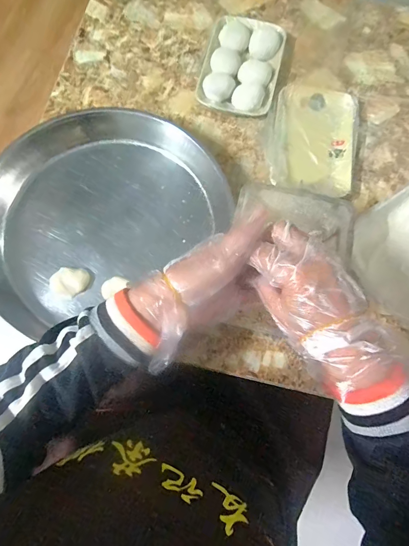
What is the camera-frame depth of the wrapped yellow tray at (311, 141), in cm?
51.3
